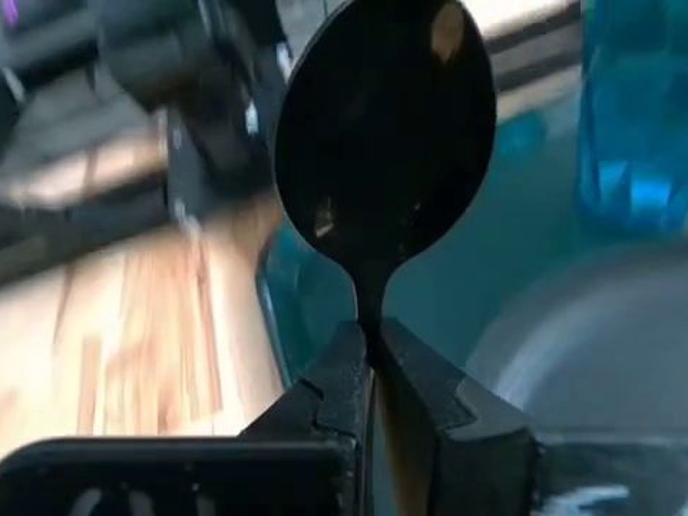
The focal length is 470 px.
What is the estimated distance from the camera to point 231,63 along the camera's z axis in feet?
1.016

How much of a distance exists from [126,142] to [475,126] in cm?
45.5

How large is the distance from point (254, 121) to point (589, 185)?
0.239 meters

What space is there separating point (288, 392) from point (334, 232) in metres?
0.041

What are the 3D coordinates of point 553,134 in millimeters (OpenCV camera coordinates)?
(146, -87, 326)

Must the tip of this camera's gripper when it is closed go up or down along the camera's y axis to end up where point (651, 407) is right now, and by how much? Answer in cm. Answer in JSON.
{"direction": "down", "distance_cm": 4.8}

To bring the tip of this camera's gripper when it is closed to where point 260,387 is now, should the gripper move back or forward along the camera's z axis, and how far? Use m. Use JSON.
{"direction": "forward", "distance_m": 0.160}

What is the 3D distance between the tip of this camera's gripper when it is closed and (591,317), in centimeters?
16.3

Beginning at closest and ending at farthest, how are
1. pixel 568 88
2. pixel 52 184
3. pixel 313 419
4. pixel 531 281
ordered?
pixel 313 419 → pixel 531 281 → pixel 568 88 → pixel 52 184

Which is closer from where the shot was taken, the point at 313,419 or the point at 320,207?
the point at 313,419

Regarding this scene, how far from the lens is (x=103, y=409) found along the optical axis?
286 millimetres

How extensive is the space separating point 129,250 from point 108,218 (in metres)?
0.033

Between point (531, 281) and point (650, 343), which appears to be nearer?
point (650, 343)

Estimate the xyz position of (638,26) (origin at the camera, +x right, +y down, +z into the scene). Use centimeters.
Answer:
(14.0, -11.0, 22.2)

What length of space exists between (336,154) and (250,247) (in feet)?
0.834

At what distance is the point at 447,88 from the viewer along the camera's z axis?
0.308 feet

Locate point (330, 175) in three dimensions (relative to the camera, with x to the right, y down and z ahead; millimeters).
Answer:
(-3, -17, 96)

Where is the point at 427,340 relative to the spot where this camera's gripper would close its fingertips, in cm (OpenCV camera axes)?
(3.9, 2.7, 14.7)

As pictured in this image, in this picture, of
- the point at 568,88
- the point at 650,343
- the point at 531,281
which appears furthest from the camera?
the point at 568,88

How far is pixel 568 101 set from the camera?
341 mm

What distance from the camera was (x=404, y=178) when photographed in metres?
0.098

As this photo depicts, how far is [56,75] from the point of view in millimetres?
605

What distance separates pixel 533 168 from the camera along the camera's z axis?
12.33 inches

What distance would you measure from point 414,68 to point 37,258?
0.399 meters

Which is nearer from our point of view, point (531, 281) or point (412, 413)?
point (412, 413)

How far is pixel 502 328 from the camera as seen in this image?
0.228 metres

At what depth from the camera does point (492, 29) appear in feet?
1.343
